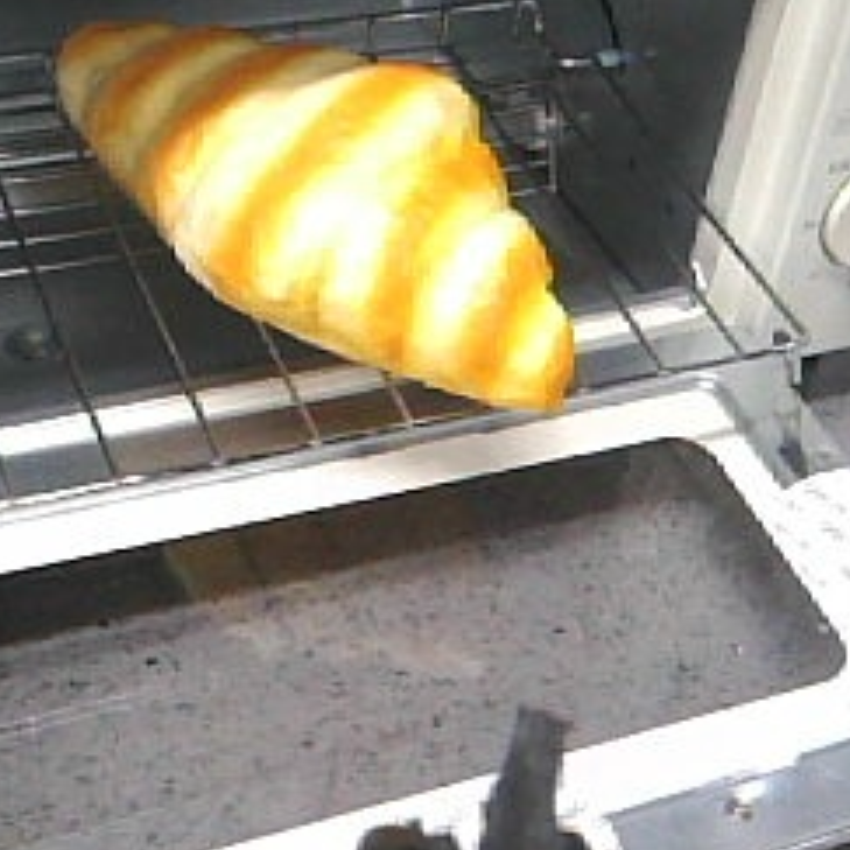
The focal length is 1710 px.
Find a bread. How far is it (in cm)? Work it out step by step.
Location: (323, 183)
Edge pixels: (277, 326), (366, 61)
Apparent size = sqrt((366 - 277)**2 + (326 - 61)**2) = 280 px
Actual size ~ 6.5 cm
Distance from the camera = focal length * actual size / apparent size = 1710 * 6.5 / 280 = 39.7 cm
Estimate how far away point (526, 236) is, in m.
0.396
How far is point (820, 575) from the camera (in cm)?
42.9
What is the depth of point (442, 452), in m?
0.443
